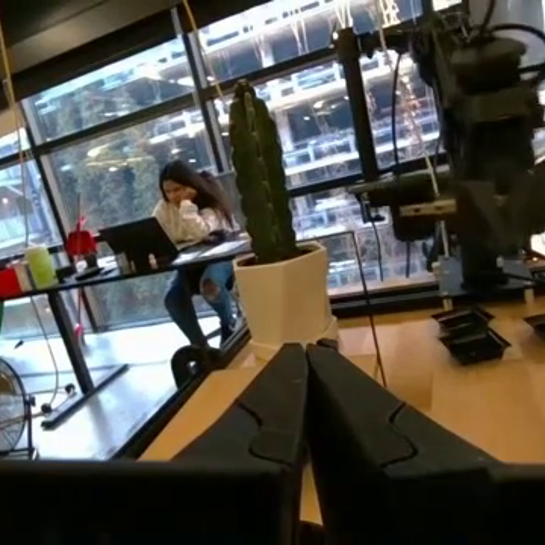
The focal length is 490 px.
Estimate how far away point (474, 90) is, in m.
0.457
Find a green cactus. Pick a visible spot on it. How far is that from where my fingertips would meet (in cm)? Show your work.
Where the fingertips would meet: pixel (305, 362), depth: about 11.0 cm
Green cactus: pixel (253, 137), depth: about 63.1 cm
Ahead = object depth - fingertip depth = 63.1 - 11.0 = 52.1 cm
Right of the fingertips: about -1.9 cm
Down from the fingertips: about -20.0 cm
Straight-line distance = sqrt(ahead^2 + right^2 + down^2) = sqrt(52.1^2 + (-1.9)^2 + (-20.0)^2) = 55.8 cm
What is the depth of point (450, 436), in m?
0.064
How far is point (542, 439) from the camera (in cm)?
39.7
